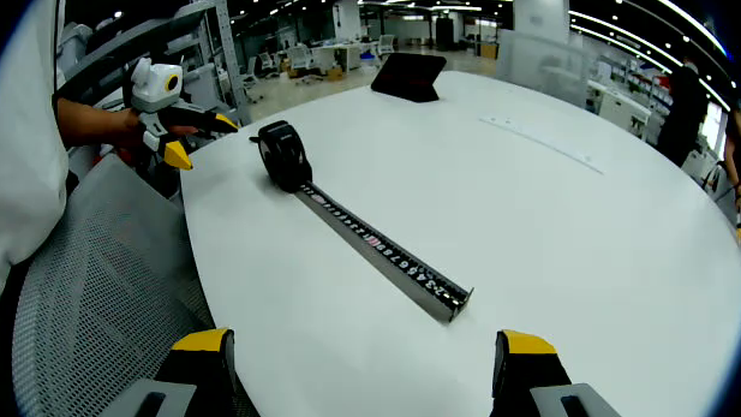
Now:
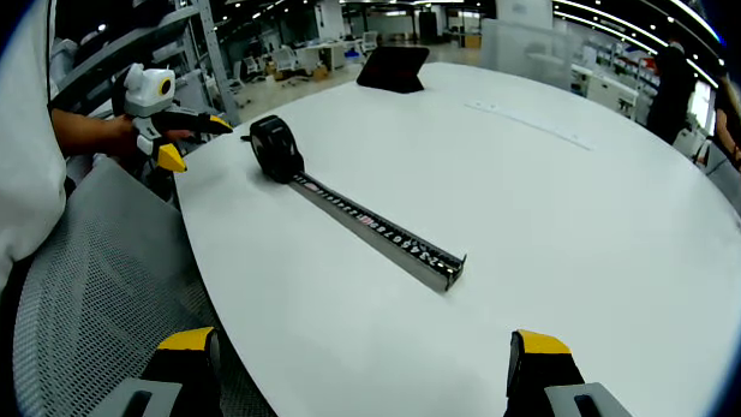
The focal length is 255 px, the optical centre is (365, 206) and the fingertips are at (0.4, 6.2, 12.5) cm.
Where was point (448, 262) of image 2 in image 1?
[455, 293]
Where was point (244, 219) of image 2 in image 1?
[248, 223]
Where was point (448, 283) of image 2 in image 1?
[452, 314]
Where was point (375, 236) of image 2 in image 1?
[381, 258]
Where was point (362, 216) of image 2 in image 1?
[368, 236]
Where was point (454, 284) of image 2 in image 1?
[458, 315]
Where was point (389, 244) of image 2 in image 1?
[395, 269]
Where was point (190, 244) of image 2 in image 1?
[190, 244]
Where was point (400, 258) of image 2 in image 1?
[405, 285]
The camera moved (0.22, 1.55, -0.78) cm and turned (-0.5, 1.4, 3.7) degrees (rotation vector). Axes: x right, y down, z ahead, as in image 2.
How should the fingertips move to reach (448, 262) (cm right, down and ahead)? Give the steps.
In image 1: (455, 293)
Lens distortion: too large to triangulate
Estimated depth ≈ 19.0 cm
Right of the camera ≈ 6.6 cm
Down from the camera ≈ 4.4 cm
Offset = (right, down, depth) - fingertips = (6.6, 4.4, 19.0) - (0.4, 6.2, 12.5) = (6.2, -1.8, 6.5) cm
Between the fingers? no
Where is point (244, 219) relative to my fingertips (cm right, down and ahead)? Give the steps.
In image 1: (248, 223)
Lens distortion: too large to triangulate
Estimated depth ≈ 28.5 cm
Right of the camera ≈ -14.7 cm
Down from the camera ≈ 1.6 cm
Offset = (right, down, depth) - fingertips = (-14.7, 1.6, 28.5) - (0.4, 6.2, 12.5) = (-15.1, -4.6, 16.0) cm
Between the fingers? no
